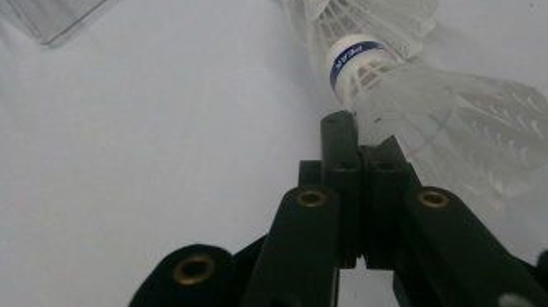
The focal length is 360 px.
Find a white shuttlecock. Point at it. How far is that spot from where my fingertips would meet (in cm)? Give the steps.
Where the fingertips would meet: at (351, 154), depth ~ 11.2 cm
White shuttlecock: at (472, 124), depth ~ 11.5 cm
Ahead = object depth - fingertip depth = 11.5 - 11.2 = 0.3 cm
Right of the fingertips ~ 3.9 cm
Down from the fingertips ~ -0.9 cm
Distance = sqrt(ahead**2 + right**2 + down**2) = sqrt(0.3**2 + 3.9**2 + (-0.9)**2) = 4.0 cm
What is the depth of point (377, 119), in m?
0.101
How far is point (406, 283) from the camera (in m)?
0.072
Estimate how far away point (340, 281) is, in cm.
14.7
